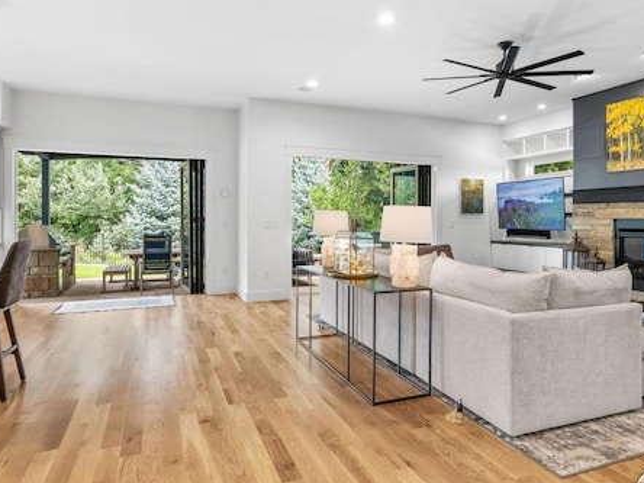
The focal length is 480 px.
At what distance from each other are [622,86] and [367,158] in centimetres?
346

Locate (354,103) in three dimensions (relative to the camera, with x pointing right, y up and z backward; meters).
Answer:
(0.48, 1.97, -6.82)

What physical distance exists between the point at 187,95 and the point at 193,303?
2.73 m

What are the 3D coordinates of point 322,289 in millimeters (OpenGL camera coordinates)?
(16, -482, -4901)

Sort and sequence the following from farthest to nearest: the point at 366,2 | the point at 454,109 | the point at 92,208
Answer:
the point at 92,208
the point at 454,109
the point at 366,2

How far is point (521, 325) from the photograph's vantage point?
2315 mm

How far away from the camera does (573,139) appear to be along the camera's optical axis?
21.0 ft

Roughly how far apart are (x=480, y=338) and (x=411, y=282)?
68 cm

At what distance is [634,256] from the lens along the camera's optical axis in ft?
18.4

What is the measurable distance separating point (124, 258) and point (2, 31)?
971cm

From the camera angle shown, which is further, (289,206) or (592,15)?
(289,206)

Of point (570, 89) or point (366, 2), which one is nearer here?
point (366, 2)

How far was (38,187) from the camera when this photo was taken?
13007 mm

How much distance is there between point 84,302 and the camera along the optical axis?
6470 mm

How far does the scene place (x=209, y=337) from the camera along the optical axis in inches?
181

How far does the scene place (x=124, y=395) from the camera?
311cm

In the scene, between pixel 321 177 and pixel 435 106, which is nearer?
pixel 435 106

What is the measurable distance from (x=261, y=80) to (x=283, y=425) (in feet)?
14.0

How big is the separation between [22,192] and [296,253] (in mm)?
7652

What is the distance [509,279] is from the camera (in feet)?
8.10

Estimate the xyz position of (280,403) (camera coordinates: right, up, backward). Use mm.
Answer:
(-240, -966, -2912)

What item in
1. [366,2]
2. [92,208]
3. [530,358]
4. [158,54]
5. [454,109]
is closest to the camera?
[530,358]

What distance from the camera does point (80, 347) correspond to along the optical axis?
14.1ft
